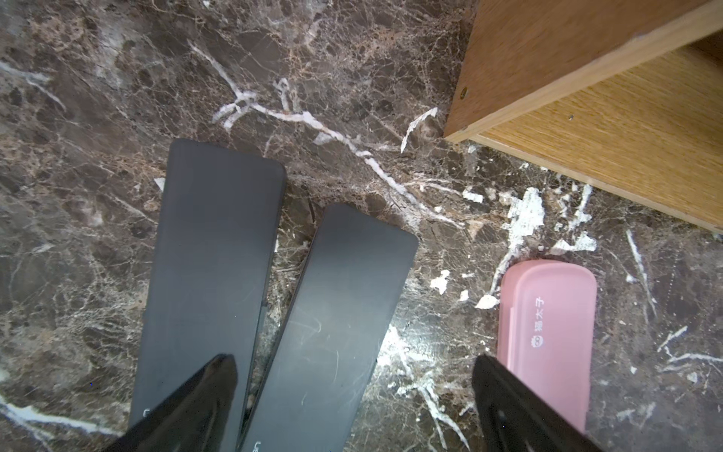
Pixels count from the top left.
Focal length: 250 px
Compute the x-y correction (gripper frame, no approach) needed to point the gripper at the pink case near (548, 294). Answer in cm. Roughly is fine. It's 15 cm to the right and 5 cm down.
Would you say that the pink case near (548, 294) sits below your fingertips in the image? No.
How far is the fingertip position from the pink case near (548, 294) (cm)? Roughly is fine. Estimated at 19 cm.
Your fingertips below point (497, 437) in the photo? No.
